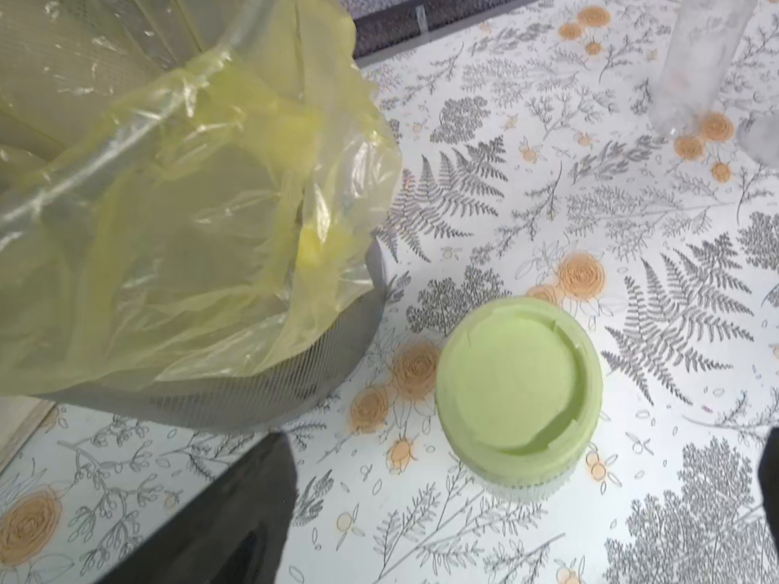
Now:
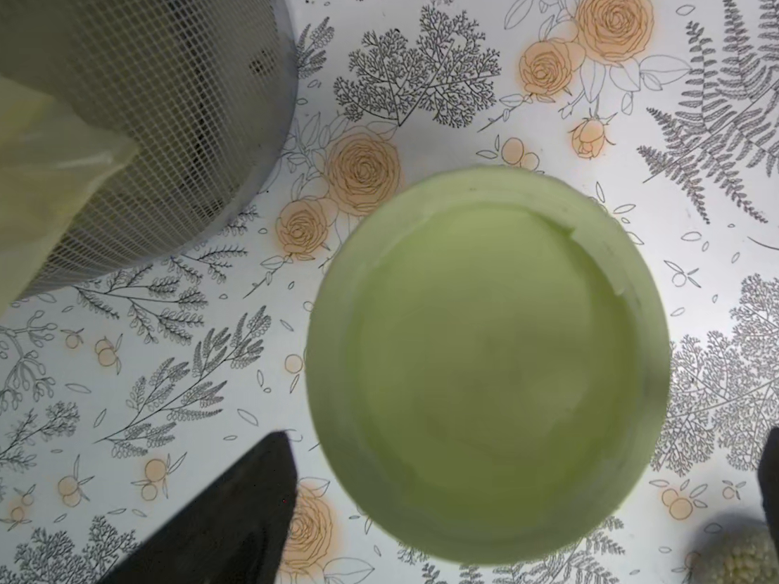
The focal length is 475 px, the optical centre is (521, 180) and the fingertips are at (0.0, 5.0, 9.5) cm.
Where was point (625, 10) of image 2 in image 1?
[587, 269]
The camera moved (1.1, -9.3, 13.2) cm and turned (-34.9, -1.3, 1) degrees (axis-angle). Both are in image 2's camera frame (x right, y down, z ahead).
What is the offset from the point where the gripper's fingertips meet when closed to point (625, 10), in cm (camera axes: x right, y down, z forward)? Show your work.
In image 1: (587, 269)
Lens distortion: small, but non-square pixels can throw off triangulation
Depth ~ 24.1 cm
Right of the camera ~ 5.3 cm
Down from the camera ~ -8.1 cm
From the fingertips = (right, down, depth) - fingertips = (5.3, -8.1, 24.1) - (0.0, 5.0, 9.5) = (5.3, -13.1, 14.6) cm
If I closed now, would that point be between the fingertips? no
